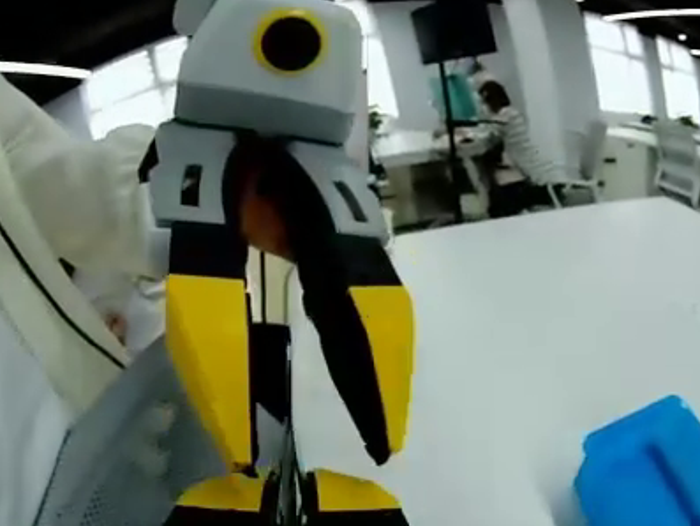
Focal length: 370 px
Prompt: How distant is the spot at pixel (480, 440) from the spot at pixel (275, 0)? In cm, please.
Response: Measured point to point, the spot at pixel (275, 0) and the spot at pixel (480, 440) are 34 centimeters apart.

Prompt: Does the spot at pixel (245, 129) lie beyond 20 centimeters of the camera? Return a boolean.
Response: false

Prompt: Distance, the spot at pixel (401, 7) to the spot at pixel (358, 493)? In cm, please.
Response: The real-world distance between the spot at pixel (401, 7) and the spot at pixel (358, 493) is approximately 512 centimeters.

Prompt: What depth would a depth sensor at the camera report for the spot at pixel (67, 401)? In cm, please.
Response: In camera coordinates, the spot at pixel (67, 401) has a depth of 18 centimeters.

